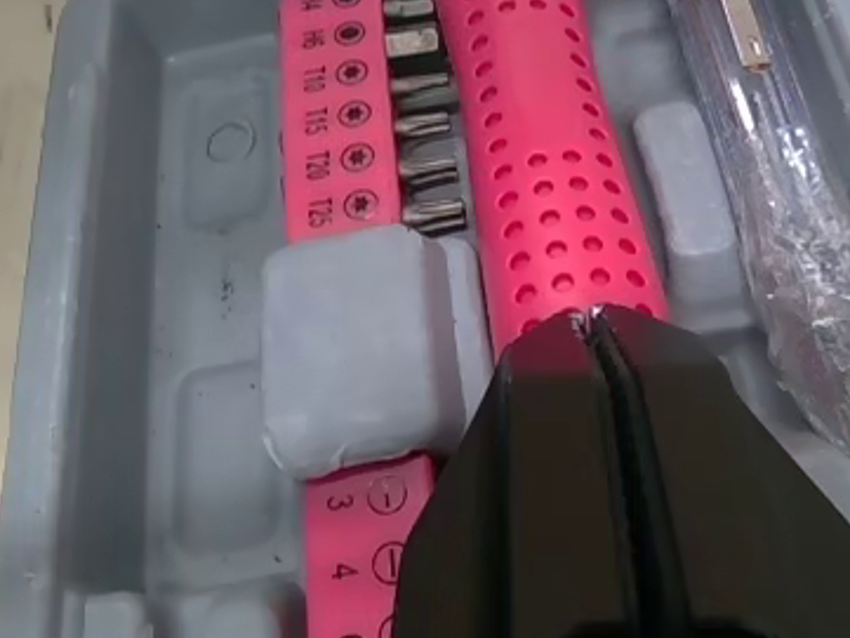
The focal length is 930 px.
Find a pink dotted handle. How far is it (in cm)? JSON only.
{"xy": [566, 246], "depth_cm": 11.3}
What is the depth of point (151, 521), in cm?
11.7
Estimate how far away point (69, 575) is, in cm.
10.4
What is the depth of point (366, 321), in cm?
11.5
